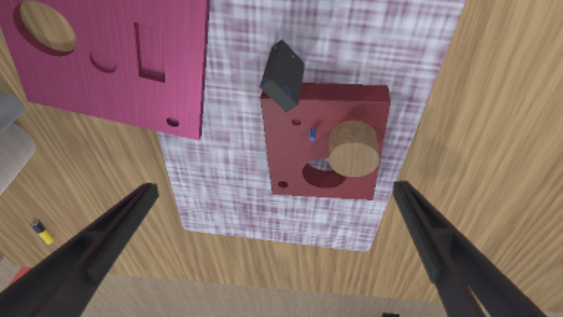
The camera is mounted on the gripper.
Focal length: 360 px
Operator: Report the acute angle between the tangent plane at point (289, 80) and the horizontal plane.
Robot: ~90°
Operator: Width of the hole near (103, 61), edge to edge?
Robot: ~22 millimeters
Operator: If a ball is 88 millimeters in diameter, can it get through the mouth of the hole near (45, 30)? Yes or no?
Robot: no
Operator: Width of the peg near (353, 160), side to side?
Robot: ~39 millimeters
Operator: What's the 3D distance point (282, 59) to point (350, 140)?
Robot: ~77 millimeters
